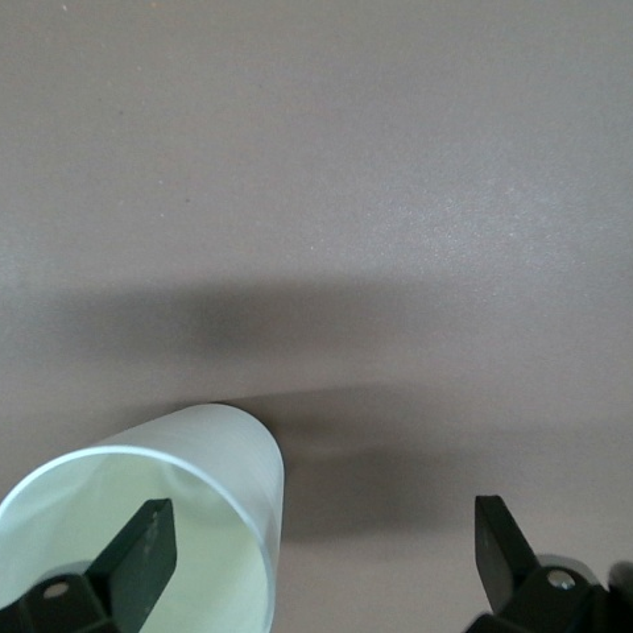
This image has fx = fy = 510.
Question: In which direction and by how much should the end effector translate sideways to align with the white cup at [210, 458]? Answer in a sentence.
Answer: For the fingers to line up with the white cup at [210, 458], the hand should shift 29 millimetres to the left.

